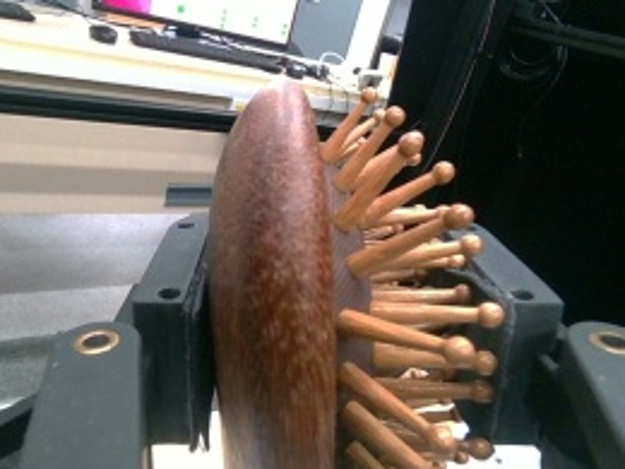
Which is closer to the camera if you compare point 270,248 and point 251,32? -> point 270,248
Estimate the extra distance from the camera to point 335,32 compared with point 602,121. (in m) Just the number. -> 3.67
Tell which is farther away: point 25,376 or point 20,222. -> point 20,222
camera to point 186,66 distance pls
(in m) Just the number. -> 1.27
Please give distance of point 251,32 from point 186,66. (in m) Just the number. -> 0.42
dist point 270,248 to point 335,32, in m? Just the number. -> 5.17
